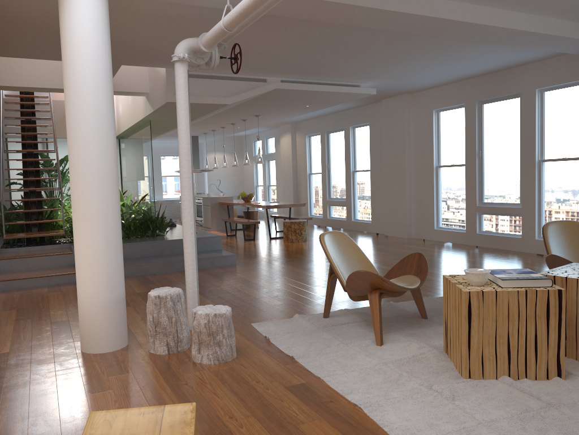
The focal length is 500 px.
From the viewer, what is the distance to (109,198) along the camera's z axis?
11.6 feet

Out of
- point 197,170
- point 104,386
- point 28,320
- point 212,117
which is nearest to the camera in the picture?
point 104,386

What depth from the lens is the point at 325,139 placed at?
40.2 ft

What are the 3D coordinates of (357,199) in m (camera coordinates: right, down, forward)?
(1.53, -0.42, 11.34)

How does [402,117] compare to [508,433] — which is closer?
[508,433]

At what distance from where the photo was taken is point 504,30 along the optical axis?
202 inches

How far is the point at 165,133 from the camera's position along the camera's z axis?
448 inches

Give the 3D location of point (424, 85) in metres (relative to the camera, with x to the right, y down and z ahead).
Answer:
(2.29, -2.24, 8.53)

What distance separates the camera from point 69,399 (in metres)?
2.79

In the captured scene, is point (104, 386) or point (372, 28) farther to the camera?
point (372, 28)

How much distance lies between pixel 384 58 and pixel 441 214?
3519 mm

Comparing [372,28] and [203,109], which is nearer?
[372,28]

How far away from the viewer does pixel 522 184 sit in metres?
7.36

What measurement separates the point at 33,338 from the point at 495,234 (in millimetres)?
6639

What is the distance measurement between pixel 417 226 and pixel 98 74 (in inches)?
283

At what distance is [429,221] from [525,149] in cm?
233

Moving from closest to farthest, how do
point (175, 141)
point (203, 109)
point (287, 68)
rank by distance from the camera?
point (287, 68) < point (203, 109) < point (175, 141)

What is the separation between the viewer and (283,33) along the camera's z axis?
5.25m

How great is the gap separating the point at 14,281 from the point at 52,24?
3004 millimetres

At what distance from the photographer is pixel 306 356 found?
3313mm

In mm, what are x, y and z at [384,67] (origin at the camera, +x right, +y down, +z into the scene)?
(1334, -2106, 7061)

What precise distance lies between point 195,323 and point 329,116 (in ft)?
30.8

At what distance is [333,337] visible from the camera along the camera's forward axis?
3.64m
